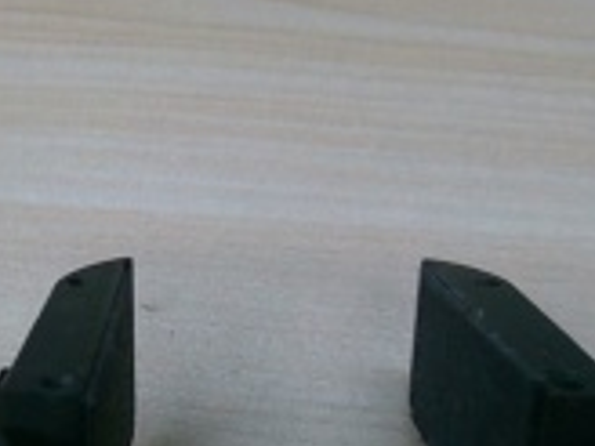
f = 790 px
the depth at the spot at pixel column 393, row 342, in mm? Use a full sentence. The estimated depth of the spot at pixel column 393, row 342 from the camera is 121 mm.
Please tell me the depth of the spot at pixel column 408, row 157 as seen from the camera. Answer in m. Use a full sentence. In camera coordinates, the spot at pixel column 408, row 157 has a depth of 0.139 m.
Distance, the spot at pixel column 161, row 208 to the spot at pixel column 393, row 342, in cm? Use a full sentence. Between the spot at pixel column 161, row 208 and the spot at pixel column 393, row 342, the distance is 4.5 cm.
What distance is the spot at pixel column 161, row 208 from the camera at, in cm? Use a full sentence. The camera is separated from the spot at pixel column 161, row 208 by 13.5 cm.
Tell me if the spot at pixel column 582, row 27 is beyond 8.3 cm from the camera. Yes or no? Yes.
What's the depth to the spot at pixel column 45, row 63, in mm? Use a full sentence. The estimated depth of the spot at pixel column 45, row 63 from the camera is 154 mm.
